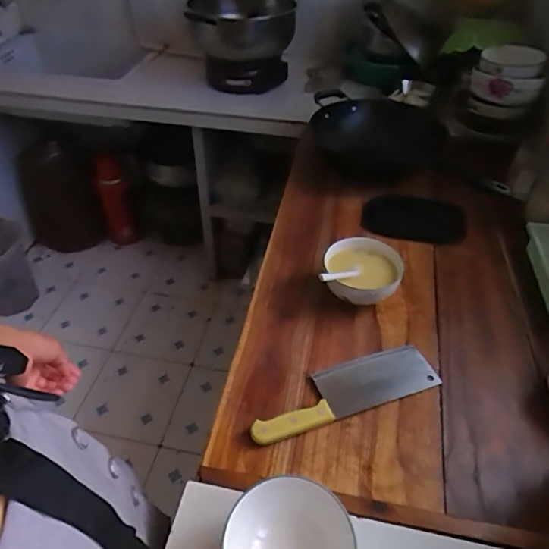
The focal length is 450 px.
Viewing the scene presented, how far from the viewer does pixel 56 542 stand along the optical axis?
0.319 meters

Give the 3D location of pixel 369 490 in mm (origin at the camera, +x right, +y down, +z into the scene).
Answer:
(118, 269, 556)

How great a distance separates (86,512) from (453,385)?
51.6 centimetres

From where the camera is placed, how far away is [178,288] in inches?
73.81

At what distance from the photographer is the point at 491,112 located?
43.38 inches

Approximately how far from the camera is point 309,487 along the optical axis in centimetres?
48.4

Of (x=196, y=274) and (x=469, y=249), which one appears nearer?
(x=469, y=249)

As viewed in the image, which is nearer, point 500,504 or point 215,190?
point 500,504

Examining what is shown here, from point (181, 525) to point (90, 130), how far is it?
160.2 cm

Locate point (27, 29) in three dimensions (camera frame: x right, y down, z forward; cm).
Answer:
(-93.8, -92.9, 170.2)

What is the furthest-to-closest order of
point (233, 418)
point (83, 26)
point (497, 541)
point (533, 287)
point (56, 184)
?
point (56, 184) → point (83, 26) → point (533, 287) → point (233, 418) → point (497, 541)

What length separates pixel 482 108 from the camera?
1.107m

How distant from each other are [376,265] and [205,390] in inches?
37.88

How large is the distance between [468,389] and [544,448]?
0.380 ft

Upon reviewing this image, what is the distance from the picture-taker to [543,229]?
32.92 inches

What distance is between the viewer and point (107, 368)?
161.0 cm

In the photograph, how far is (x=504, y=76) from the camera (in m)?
1.006

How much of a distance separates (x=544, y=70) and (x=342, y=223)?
0.535 m

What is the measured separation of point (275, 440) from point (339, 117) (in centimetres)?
89.2

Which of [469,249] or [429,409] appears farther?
[469,249]

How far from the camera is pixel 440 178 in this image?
94.5cm

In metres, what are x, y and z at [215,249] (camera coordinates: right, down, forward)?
(-0.235, -0.099, 1.793)

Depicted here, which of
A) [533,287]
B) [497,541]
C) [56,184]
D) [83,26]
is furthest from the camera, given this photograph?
[56,184]
